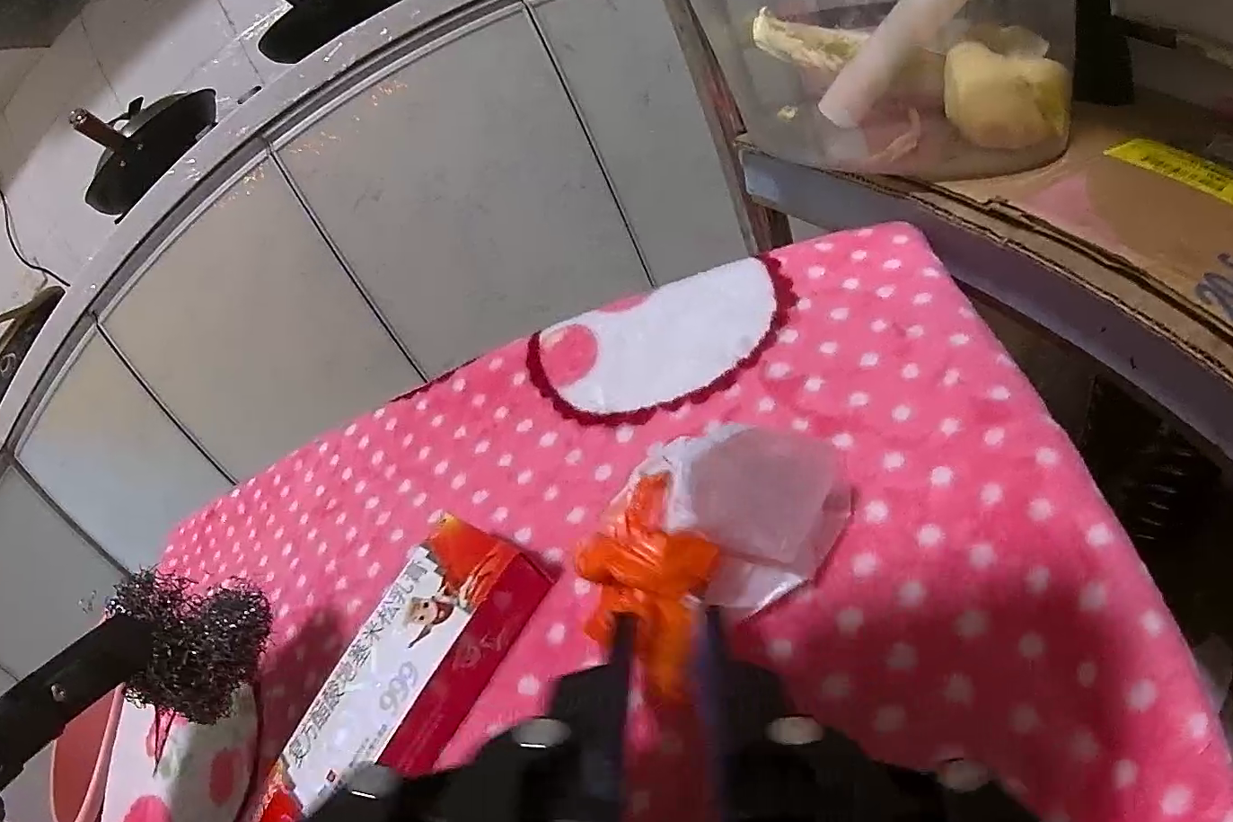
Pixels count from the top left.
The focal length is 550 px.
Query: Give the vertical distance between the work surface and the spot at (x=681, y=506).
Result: 1.7 inches
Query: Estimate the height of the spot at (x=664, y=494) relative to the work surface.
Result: 1.7 inches
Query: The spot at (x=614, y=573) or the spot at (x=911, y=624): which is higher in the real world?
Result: the spot at (x=614, y=573)
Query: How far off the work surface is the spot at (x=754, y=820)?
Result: 2.2 inches
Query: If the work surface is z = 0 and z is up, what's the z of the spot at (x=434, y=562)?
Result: 0.9 inches
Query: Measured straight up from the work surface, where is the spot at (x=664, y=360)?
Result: 0.0 inches
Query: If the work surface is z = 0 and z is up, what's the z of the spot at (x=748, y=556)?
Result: 1.1 inches
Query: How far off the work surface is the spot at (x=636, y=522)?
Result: 1.6 inches
